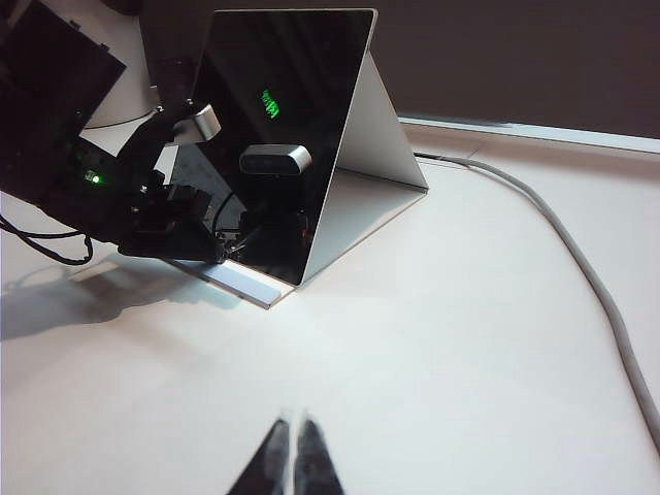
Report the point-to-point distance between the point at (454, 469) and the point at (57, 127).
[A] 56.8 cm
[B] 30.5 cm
B
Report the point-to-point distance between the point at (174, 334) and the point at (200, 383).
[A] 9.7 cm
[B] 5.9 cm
B
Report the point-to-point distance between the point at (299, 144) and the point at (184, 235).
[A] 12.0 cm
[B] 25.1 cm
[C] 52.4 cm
A
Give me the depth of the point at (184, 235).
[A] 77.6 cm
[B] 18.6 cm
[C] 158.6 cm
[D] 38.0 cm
D
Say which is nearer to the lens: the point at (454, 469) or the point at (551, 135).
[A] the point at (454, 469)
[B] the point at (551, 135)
A
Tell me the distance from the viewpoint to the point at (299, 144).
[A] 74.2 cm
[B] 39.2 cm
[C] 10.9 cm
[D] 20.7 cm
B
